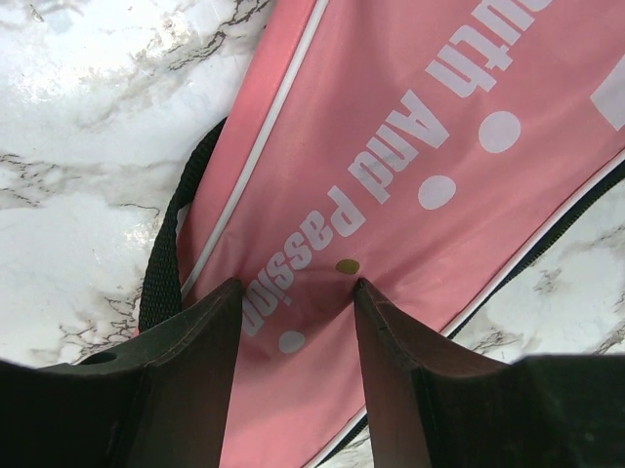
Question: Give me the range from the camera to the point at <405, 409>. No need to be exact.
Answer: Somewhere near 65mm.

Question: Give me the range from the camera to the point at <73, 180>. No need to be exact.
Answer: Somewhere near 135mm.

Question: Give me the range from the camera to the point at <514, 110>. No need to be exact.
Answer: Somewhere near 120mm.

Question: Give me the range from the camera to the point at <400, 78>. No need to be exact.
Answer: Somewhere near 118mm.

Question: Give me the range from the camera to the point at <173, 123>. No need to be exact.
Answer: Somewhere near 131mm.

